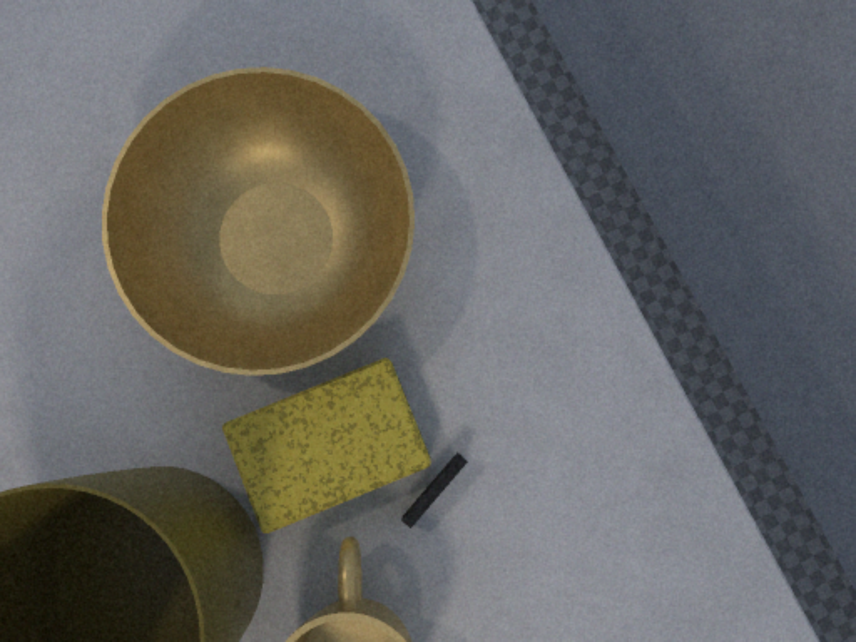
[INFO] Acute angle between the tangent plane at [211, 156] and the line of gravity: 45°
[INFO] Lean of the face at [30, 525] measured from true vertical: 2°
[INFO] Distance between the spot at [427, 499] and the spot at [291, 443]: 9 cm
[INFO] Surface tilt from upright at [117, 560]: 90°
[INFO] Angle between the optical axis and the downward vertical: 5°
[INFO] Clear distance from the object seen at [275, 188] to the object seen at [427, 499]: 10 cm
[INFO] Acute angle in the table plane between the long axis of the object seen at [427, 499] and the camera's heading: 39°
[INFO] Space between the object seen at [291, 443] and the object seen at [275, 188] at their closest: 2 cm
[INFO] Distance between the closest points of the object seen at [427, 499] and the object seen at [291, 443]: 1 cm
